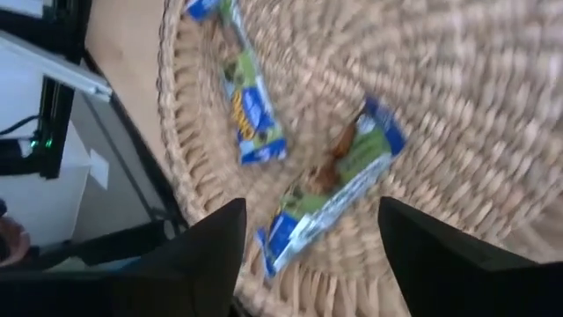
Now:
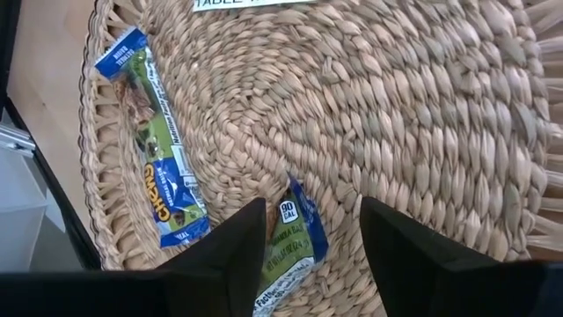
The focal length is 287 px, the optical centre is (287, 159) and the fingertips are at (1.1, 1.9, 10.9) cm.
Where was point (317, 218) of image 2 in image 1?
[393, 127]
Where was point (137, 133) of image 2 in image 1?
[227, 65]
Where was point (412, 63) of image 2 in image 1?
out of view
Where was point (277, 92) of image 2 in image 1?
[357, 26]
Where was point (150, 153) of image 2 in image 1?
[239, 81]
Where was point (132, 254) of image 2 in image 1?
[205, 180]
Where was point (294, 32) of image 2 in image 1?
out of view
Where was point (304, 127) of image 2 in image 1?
[381, 56]
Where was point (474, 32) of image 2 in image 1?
out of view
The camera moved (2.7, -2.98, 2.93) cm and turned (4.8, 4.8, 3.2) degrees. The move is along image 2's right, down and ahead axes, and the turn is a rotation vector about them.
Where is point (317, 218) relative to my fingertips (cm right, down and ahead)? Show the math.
Match in image 1: (393, 127)
Lens distortion: small
Without the rotation = (393, 127) rotated by (-4.8, -4.8, -3.2) degrees = (365, 147)
Shift in y = 147 - 218 = -71 px
Pixels from centre = 147 - 159 = -12 px
Depth = (focal length * move down - pixels from centre * move ahead) / shift = (287 * (-2.98) - (-12) * 2.93) / (-71) = (-855.26 - (-35.16)) / (-71) = -820.1 / (-71) = 11.6 cm
Right of the camera = (x - centre x) * depth / focal length = (317 - 287) * 11.6 / 287 = 1.2 cm
Down from the camera = (y - centre y) * depth / focal length = (218 - 159) * 11.6 / 287 = 2.4 cm
From the fingertips = (right, down, depth) - fingertips = (1.2, 2.4, 11.6) - (1.1, 1.9, 10.9) = (0.1, 0.5, 0.7) cm
Between the fingers? yes
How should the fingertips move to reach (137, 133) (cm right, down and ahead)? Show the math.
Match in image 1: (227, 65)
Lens distortion: small
Without the rotation = (227, 65) rotated by (-4.8, -4.8, -3.2) degrees = (199, 93)
Shift in x = 199 - 137 = 62 px
Pixels from centre = 199 - 287 = -88 px
Depth = (focal length * move right - pixels from centre * move ahead) / shift = (287 * 2.7 - (-88) * 2.93) / 62 = (774.9 - (-257.84)) / 62 = 1032.74 / 62 = 16.7 cm
Right of the camera = (x - centre x) * depth / focal length = (137 - 287) * 16.7 / 287 = -8.7 cm
Down from the camera = (y - centre y) * depth / focal length = (133 - 159) * 16.7 / 287 = -1.5 cm
From the fingertips = (right, down, depth) - fingertips = (-8.7, -1.5, 16.7) - (1.1, 1.9, 10.9) = (-9.8, -3.4, 5.8) cm
Between the fingers? no
